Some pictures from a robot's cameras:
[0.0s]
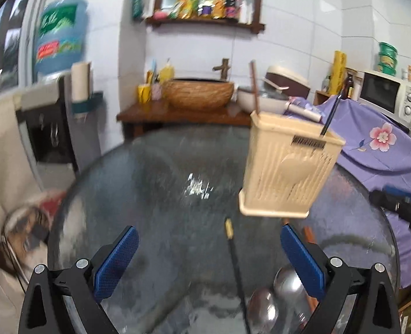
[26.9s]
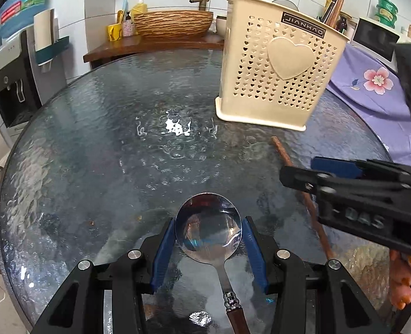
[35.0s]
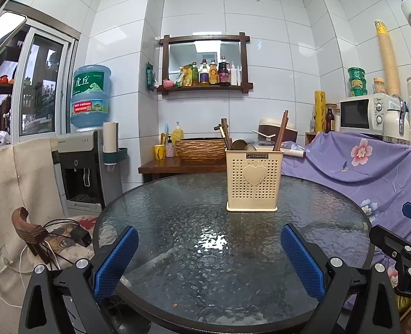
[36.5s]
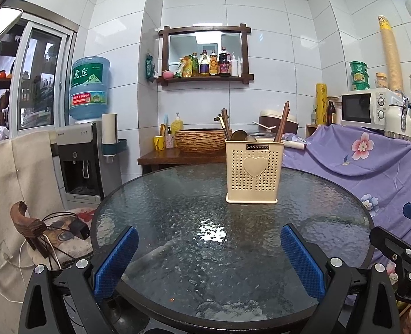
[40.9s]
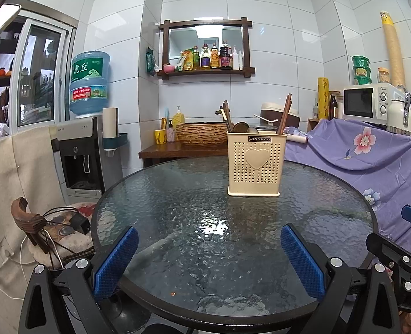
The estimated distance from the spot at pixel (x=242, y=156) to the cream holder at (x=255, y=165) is 0.038m.
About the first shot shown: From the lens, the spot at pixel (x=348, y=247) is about 0.219m away.
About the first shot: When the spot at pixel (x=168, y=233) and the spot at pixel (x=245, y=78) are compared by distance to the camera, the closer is the spot at pixel (x=168, y=233).
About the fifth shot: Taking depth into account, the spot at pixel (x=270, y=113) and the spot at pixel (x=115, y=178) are 1.129m apart.
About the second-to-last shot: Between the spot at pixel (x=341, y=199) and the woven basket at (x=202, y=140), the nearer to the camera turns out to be the spot at pixel (x=341, y=199).
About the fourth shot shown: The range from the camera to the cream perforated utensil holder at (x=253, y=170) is 0.412m.
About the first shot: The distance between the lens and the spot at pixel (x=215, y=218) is 0.284m.
